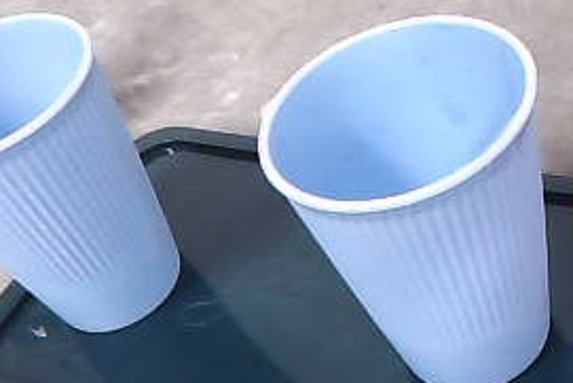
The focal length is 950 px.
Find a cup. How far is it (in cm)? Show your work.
Location: (396, 142)
Edge pixels: (392, 24), (413, 371)
Size in the image = sqrt((413 - 392)^2 + (371 - 24)^2) = 348 px
Actual size ≈ 11.5 cm
Depth = focal length * actual size / size in the image = 950 * 11.5 / 348 = 31.4 cm
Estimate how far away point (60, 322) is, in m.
0.411
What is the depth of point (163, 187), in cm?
45.4
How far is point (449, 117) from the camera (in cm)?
31.5
